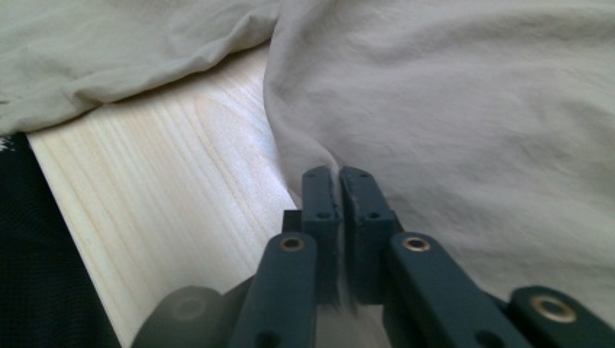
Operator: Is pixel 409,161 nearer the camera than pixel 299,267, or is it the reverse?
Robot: pixel 299,267
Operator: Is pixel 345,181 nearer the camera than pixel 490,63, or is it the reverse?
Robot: pixel 345,181
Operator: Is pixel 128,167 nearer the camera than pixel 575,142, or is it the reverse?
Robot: pixel 575,142
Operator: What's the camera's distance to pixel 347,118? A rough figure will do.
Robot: 12 cm
